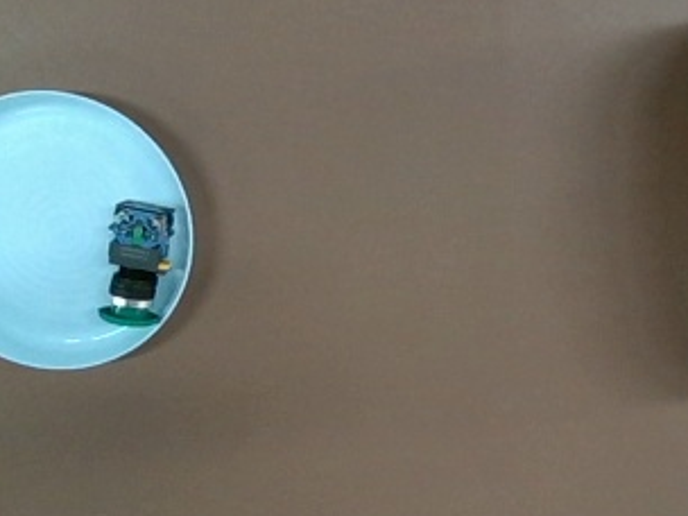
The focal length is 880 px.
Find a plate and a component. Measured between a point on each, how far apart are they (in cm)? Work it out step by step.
Plate: pixel (14, 211), depth ~ 58.6 cm
Component: pixel (136, 263), depth ~ 56.1 cm
Gap in the image plane ~ 9.7 cm
Depth gap = 58.6 - 56.1 = 2.5 cm
Distance = sqrt(gap in the image plane**2 + depth gap**2) = sqrt(9.7**2 + 2.5**2) = 10.0 cm
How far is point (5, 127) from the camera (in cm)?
57.5
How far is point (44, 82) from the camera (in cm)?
57.2
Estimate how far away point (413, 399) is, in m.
0.614
